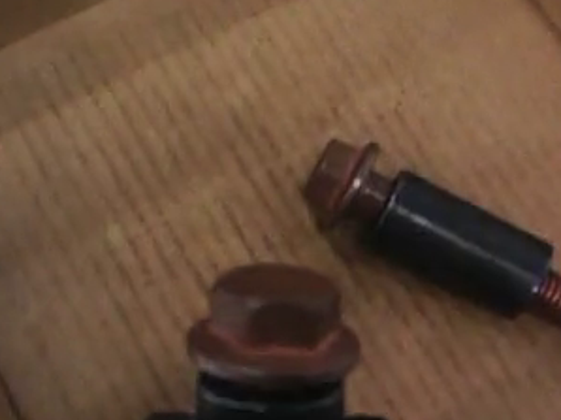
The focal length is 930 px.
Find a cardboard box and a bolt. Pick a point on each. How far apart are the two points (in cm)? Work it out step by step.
Cardboard box: pixel (72, 83), depth ≈ 20.2 cm
Bolt: pixel (432, 232), depth ≈ 18.5 cm
Difference across the image ≈ 8.1 cm
Depth difference = 20.2 - 18.5 = 1.7 cm
Total distance = sqrt(difference across the image^2 + depth difference^2) = sqrt(8.1^2 + 1.7^2) = 8.3 cm
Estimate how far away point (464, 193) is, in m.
0.207
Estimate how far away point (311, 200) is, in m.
0.192
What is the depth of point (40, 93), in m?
0.200
